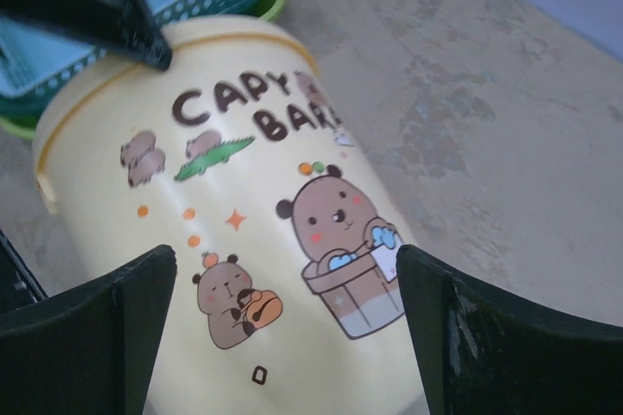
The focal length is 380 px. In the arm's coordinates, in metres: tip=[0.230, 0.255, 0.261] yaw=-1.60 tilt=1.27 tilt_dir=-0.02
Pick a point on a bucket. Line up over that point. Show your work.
Bucket: pixel (200, 157)
Going straight down, the gripper lands at: (289, 272)
Gap right in the picture ≈ -0.047 m
Gap up in the picture ≈ 0.060 m
Picture right, in the arm's axes = (cos(yaw), sin(yaw)) = (cos(-1.60), sin(-1.60)) = (-0.029, -1.000)
Picture up, in the arm's axes = (-sin(yaw), cos(yaw)) = (1.000, -0.029)
Move = gap right × picture right + gap up × picture up = -0.047 × (-0.029, -1.000) + 0.060 × (1.000, -0.029) = (0.061, 0.045) m
Target = tip + move = (0.230, 0.255) + (0.061, 0.045) = (0.291, 0.300) m
Length of the move = √(0.061² + 0.045²) = 0.076 m
Lined up to begin with (within 0.02 m)? 0.076 ≥ 0.02, so no
